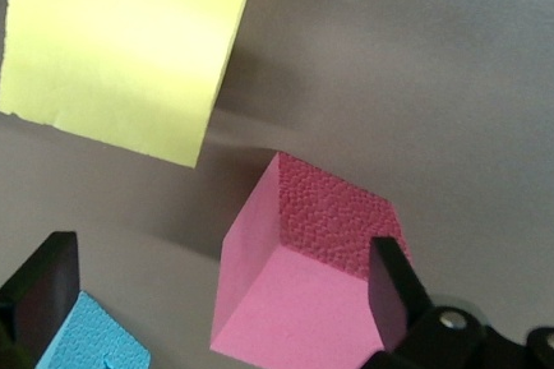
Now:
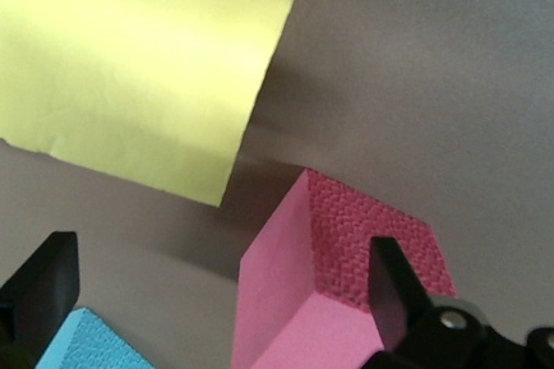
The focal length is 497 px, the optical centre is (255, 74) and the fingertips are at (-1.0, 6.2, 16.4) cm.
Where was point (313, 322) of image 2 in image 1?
[279, 273]
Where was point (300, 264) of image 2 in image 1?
[269, 227]
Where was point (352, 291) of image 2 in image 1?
[313, 246]
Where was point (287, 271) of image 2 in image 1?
[259, 236]
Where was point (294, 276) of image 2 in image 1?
[264, 238]
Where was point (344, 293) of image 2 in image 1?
[305, 247]
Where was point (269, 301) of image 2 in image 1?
[245, 265]
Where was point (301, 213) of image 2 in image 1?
[272, 187]
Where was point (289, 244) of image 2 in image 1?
[261, 214]
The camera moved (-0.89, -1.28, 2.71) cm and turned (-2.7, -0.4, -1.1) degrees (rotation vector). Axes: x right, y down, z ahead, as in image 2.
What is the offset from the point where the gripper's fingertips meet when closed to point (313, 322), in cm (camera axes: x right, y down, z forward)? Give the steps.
Match in image 1: (279, 273)
Lens distortion: small
Without the rotation = (279, 273) rotated by (2.7, 0.4, 1.1) degrees = (278, 247)
Disparity in y = 247 - 322 = -75 px
Pixels from centre = 247 - 74 = 173 px
Depth = (focal length · move down - pixels from centre · move ahead) / disparity = (497 · (-1.28) - 173 · 2.71) / (-75) = (-636.16 - 468.83) / (-75) = -1104.99 / (-75) = 14.7 cm
Right of the camera = (x - centre x) · depth / focal length = (313 - 255) · 14.7 / 497 = 1.7 cm
Down from the camera = (y - centre y) · depth / focal length = (322 - 74) · 14.7 / 497 = 7.3 cm
From the fingertips = (right, down, depth) - fingertips = (1.7, 7.3, 14.7) - (-1.0, 6.2, 16.4) = (2.7, 1.1, -1.7) cm
Between the fingers? maybe
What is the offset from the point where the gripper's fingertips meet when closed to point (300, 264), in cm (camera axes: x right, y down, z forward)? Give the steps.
Match in image 1: (269, 227)
Lens distortion: small
Without the rotation = (269, 227) rotated by (2.7, 0.4, 1.1) degrees = (270, 202)
Disparity in y = 202 - 264 = -62 px
Pixels from centre = 202 - 74 = 128 px
Depth = (focal length · move down - pixels from centre · move ahead) / disparity = (497 · (-1.28) - 128 · 2.71) / (-62) = (-636.16 - 346.88) / (-62) = -983.04 / (-62) = 15.9 cm
Right of the camera = (x - centre x) · depth / focal length = (300 - 255) · 15.9 / 497 = 1.4 cm
Down from the camera = (y - centre y) · depth / focal length = (264 - 74) · 15.9 / 497 = 6.1 cm
From the fingertips = (right, down, depth) - fingertips = (1.4, 6.1, 15.9) - (-1.0, 6.2, 16.4) = (2.4, -0.1, -0.5) cm
Between the fingers? maybe
